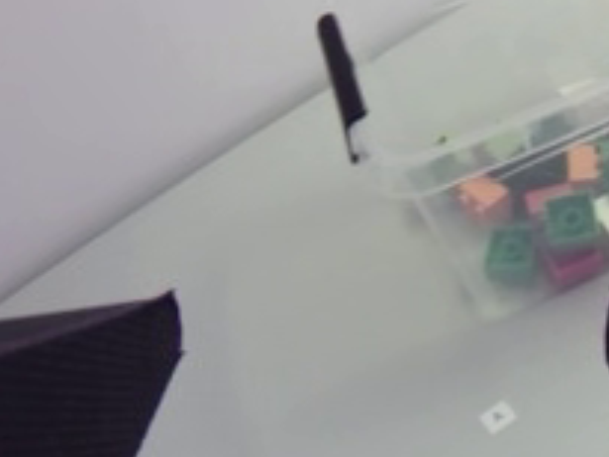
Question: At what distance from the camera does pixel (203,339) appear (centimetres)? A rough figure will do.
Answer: 51 centimetres

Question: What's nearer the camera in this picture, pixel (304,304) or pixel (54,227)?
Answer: Pixel (304,304)

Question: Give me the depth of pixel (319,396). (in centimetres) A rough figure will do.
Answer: 44 centimetres

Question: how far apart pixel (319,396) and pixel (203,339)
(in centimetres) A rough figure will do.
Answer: 11 centimetres

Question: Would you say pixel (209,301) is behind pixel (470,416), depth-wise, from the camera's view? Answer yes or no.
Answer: Yes

